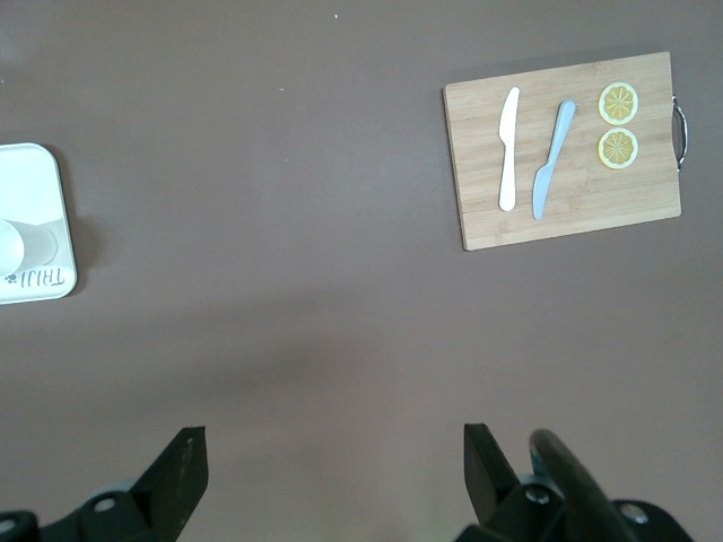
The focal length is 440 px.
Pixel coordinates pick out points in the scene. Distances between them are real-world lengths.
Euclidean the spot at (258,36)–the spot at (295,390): 519 mm
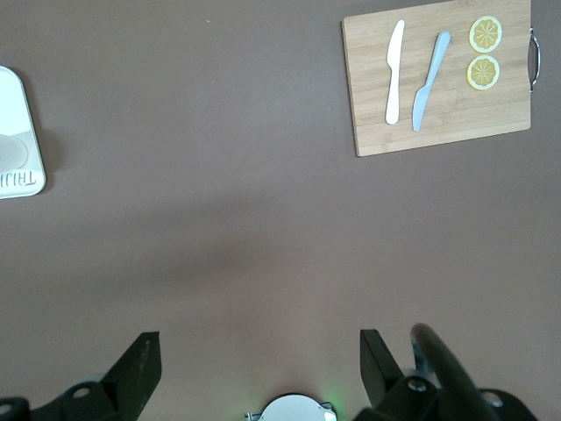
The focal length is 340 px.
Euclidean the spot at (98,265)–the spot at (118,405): 615 mm
